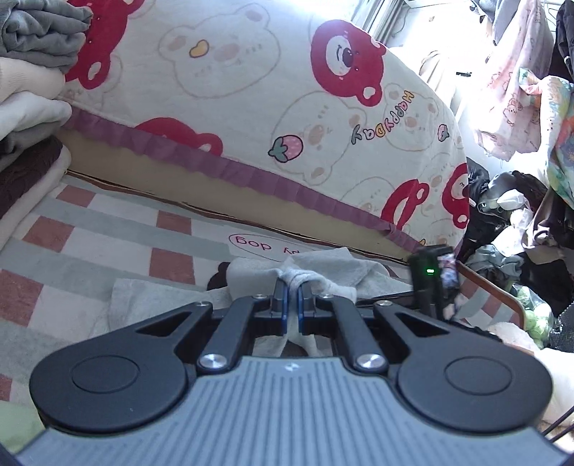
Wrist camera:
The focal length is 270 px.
Give the pixel coordinates of the bear-print mattress. It may not be in the frame, in which case answer "unknown".
Answer: <233, 90>
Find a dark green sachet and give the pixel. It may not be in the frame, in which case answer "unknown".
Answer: unknown
what is distance between pixel <373, 54> and pixel <73, 122>
Measure in m. A rough figure will do. Use a full sentence.
Answer: The segment joining pixel <373, 54> and pixel <73, 122> has a length of 0.69 m.
What's the z-distance of the checked blanket at pixel <90, 244> from the camera, in m? A rough figure will do. Use a full sentence. It may not be in the frame, in which case answer "unknown".
Answer: Seen from the camera, the checked blanket at pixel <90, 244> lies at a depth of 0.32 m.
